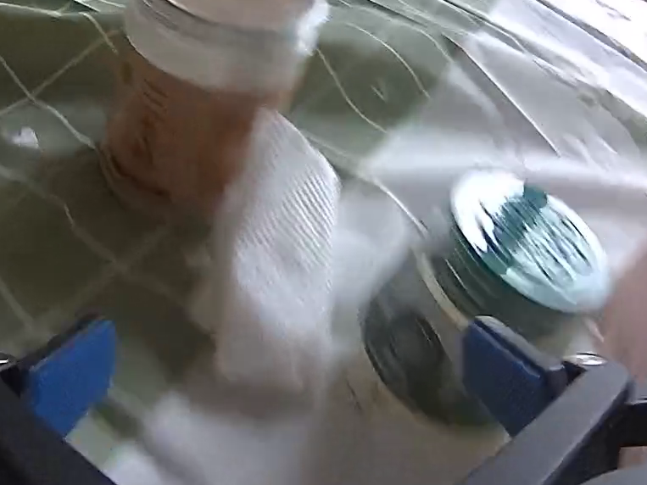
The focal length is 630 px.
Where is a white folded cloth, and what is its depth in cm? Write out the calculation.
Position in the image: (279, 264)
Edge pixels: (261, 390), (277, 114)
Size in the image = √((277 − 261)² + (390 − 114)²) = 276 px
True size ≈ 10.3 cm
Distance = focal length × true size ÷ size in the image = 630 × 10.3 ÷ 276 = 23.5 cm
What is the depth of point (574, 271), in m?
0.20
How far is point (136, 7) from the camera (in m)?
0.22
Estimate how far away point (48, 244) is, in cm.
22.5
